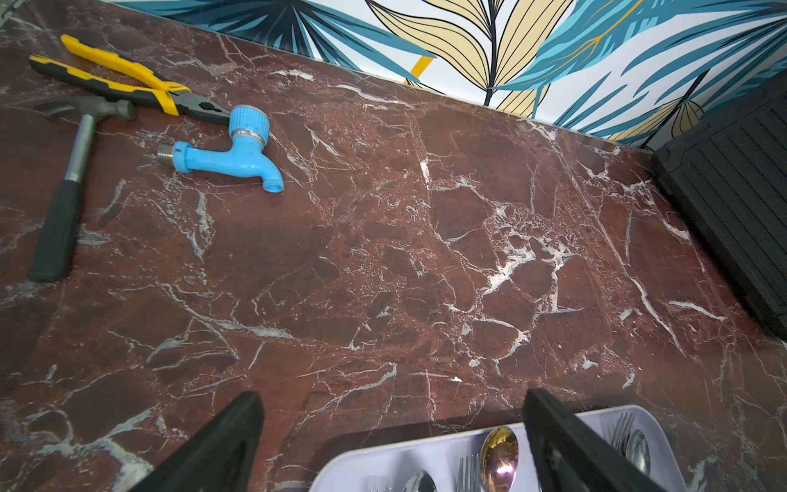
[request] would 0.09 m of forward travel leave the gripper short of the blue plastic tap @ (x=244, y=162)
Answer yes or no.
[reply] Yes.
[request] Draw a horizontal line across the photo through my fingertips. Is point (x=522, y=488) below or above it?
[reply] Below.
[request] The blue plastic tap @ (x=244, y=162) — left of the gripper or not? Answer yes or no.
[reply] Yes.
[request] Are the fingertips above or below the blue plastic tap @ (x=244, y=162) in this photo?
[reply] Below.
